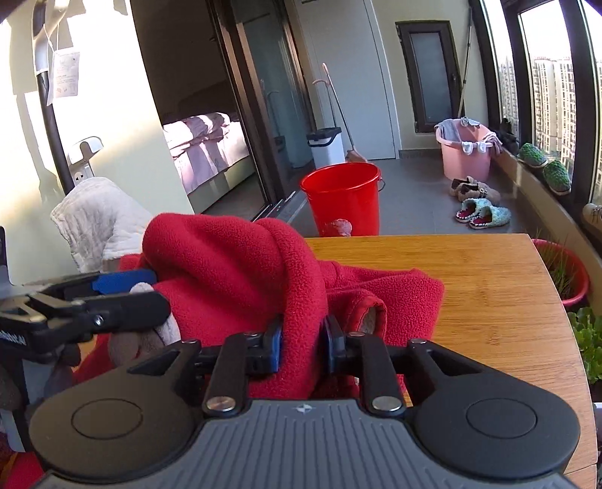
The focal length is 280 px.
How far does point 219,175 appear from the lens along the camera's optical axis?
199.4 cm

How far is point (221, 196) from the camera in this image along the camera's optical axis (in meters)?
2.081

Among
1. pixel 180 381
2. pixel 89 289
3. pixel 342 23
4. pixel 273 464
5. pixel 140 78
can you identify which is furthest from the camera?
pixel 342 23

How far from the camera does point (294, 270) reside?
0.459 feet

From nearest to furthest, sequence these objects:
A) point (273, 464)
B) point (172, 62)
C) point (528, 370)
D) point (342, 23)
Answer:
point (273, 464)
point (528, 370)
point (172, 62)
point (342, 23)

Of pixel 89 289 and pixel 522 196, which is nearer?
pixel 89 289

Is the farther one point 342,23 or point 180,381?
point 342,23

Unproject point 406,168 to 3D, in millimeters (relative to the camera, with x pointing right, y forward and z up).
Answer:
(762, 1931, 653)

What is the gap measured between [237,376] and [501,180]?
6.256 ft

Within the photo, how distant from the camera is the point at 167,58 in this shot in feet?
4.291

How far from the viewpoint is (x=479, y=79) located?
1501 millimetres

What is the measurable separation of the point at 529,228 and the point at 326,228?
98.1cm

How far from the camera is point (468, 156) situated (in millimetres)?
1403

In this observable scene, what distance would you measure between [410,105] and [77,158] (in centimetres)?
219.5

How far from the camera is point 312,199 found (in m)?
1.108

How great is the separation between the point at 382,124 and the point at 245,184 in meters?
1.234

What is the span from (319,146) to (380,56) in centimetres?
92.4

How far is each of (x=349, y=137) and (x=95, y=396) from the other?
7.134 feet

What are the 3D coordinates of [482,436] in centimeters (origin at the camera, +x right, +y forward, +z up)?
(3.9, 4.2, -3.9)

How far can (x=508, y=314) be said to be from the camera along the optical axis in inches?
7.19

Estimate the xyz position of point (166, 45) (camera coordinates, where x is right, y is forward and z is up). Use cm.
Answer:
(-86.4, 123.9, 132.3)

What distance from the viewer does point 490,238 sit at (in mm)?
267

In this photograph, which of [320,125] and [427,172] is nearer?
[427,172]
